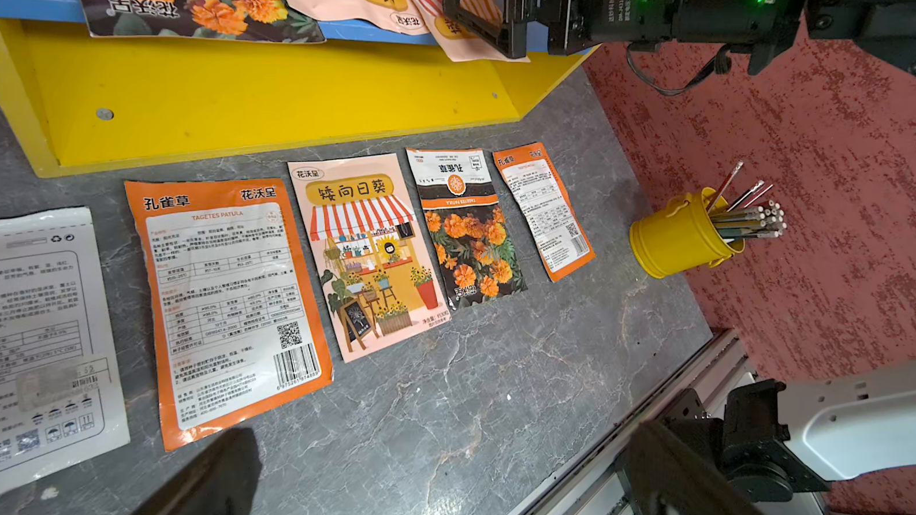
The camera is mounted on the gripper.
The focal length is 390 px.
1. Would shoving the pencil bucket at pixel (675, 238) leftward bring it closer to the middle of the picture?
yes
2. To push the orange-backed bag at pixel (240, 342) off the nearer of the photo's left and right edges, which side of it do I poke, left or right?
right
